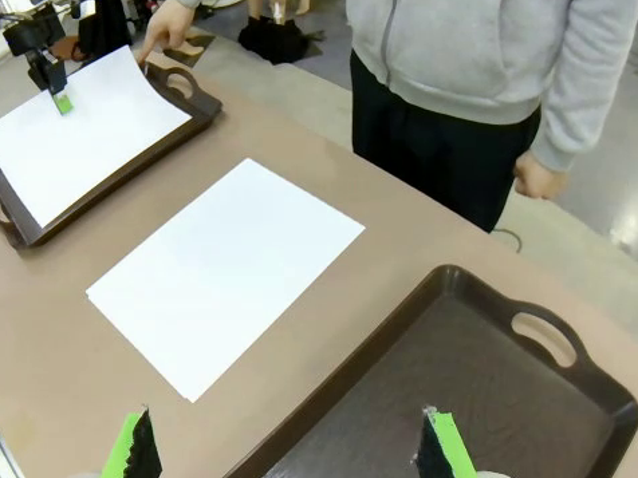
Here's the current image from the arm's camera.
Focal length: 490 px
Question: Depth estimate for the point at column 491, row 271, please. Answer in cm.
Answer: 55.6

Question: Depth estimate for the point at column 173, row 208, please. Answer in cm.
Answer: 64.7

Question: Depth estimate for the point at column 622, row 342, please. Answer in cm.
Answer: 48.4

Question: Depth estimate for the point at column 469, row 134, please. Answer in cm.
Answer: 73.1

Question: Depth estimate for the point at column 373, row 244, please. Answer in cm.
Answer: 58.9

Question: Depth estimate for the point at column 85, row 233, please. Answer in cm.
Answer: 63.1

